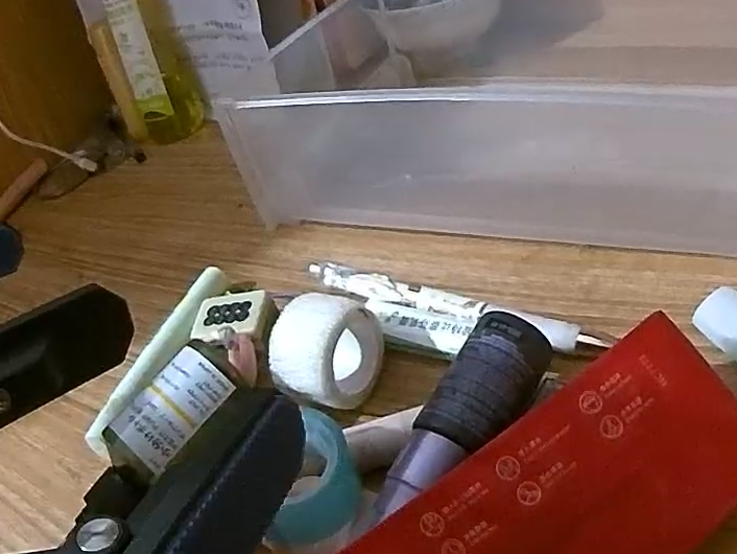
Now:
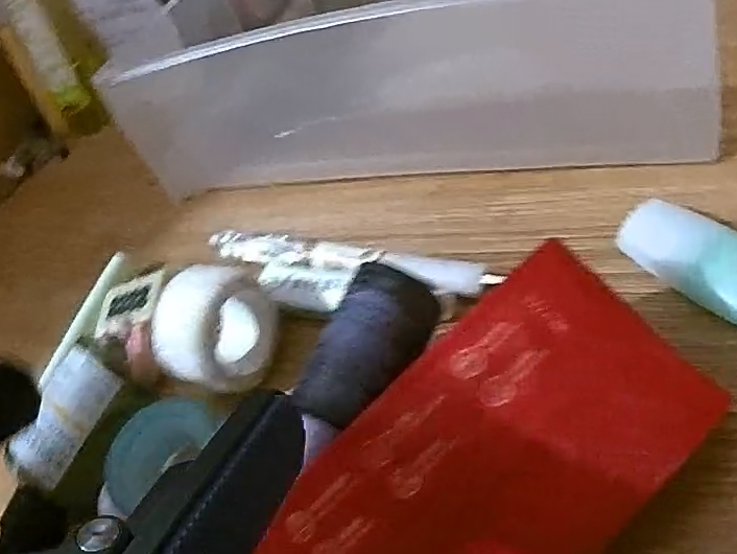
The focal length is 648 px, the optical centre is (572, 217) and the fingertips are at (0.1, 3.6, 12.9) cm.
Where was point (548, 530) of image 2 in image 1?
[633, 546]
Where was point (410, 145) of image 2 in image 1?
[500, 212]
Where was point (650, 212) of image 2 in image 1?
[722, 298]
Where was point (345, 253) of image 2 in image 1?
[448, 300]
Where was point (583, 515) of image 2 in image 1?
[661, 537]
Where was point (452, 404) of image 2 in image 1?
[573, 435]
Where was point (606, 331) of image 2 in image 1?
[697, 390]
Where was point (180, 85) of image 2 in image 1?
[291, 124]
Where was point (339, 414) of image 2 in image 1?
[468, 436]
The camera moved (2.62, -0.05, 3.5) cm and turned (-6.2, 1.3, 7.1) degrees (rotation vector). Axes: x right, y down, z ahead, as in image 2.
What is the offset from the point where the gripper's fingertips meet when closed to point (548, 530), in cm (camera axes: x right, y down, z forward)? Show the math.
In image 1: (633, 546)
Lens distortion: too large to triangulate
Depth by eye ≈ 11.7 cm
Right of the camera ≈ -0.5 cm
Down from the camera ≈ 6.2 cm
Offset = (right, down, depth) − fingertips = (-0.5, 6.2, 11.7) − (0.1, 3.6, 12.9) = (-0.6, 2.6, -1.2) cm
If I closed now, would that point be between the fingertips? no
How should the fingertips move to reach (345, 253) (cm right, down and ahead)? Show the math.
In image 1: (448, 300)
Lens distortion: too large to triangulate
Depth by eye ≈ 20.8 cm
Right of the camera ≈ -7.7 cm
Down from the camera ≈ 1.2 cm
Offset = (right, down, depth) − fingertips = (-7.7, 1.2, 20.8) − (0.1, 3.6, 12.9) = (-7.8, -2.4, 7.9) cm
If I closed now, would that point be between the fingertips? no
